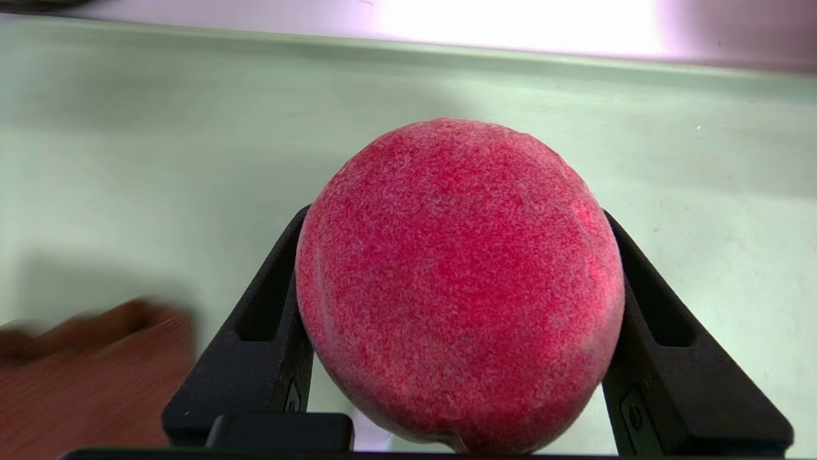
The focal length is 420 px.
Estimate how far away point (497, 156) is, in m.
0.08
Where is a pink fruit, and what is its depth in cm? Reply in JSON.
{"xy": [461, 278], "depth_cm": 7.2}
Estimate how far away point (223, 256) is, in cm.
16.8
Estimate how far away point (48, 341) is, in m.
0.14
